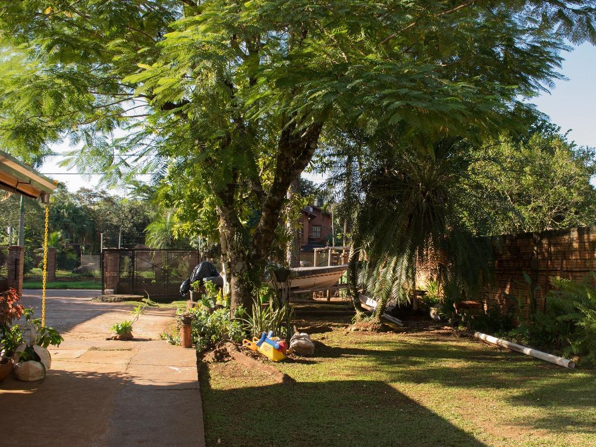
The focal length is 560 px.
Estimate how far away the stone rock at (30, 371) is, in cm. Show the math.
Endpoints: (14, 371), (45, 371)
Real size: about 34.3 cm
Size in the image = 45 - 14 = 31 px
Depth = focal length * real size / size in the image = 560 * 34.3 / 31 = 619.6 cm
